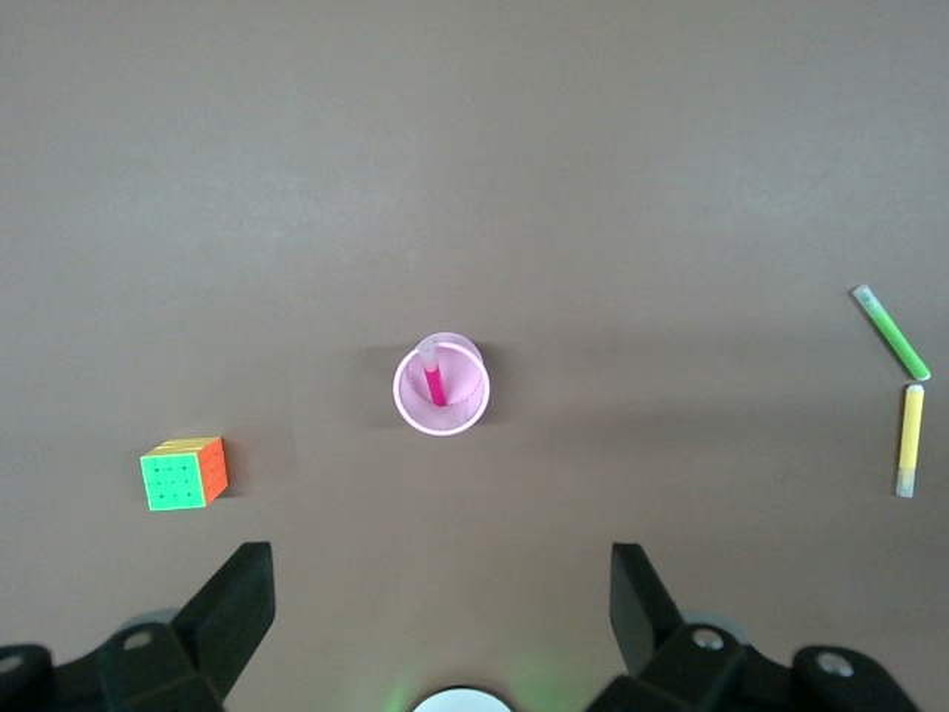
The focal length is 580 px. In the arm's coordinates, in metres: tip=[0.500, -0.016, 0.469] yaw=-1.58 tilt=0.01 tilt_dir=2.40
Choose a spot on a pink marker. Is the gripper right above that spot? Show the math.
Pink marker: at (426, 349)
Where the gripper would land: (473, 378)
Error right in the image ≈ -0.041 m
Error up in the image ≈ 0.039 m
Image right, in the arm's axes = (cos(yaw), sin(yaw)) = (cos(-1.58), sin(-1.58)) = (-0.009, -1.000)
Image up, in the arm's axes = (-sin(yaw), cos(yaw)) = (1.000, -0.009)
Move = error right · image right + error up · image up = -0.041 · (-0.009, -1.000) + 0.039 · (1.000, -0.009) = (0.039, 0.041) m
Target = tip + move = (0.500, -0.016) + (0.039, 0.041) = (0.539, 0.025) m
Length of the move = √(0.039² + 0.041²) = 0.057 m
Lined up (within 0.02 m)? 0.057 ≥ 0.02, so no
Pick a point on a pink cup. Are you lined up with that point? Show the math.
Pink cup: at (460, 414)
Where the gripper would land: (473, 378)
Error right in the image ≈ -0.013 m
Error up in the image ≈ -0.031 m
Image right, in the arm's axes = (cos(yaw), sin(yaw)) = (cos(-1.58), sin(-1.58)) = (-0.009, -1.000)
Image up, in the arm's axes = (-sin(yaw), cos(yaw)) = (1.000, -0.009)
Move = error right · image right + error up · image up = -0.013 · (-0.009, -1.000) + (-0.031) · (1.000, -0.009) = (-0.031, 0.013) m
Target = tip + move = (0.500, -0.016) + (-0.031, 0.013) = (0.469, -0.003) m
Length of the move = √((-0.031)² + 0.013²) = 0.034 m
Lined up (within 0.02 m)? 0.034 ≥ 0.02, so no
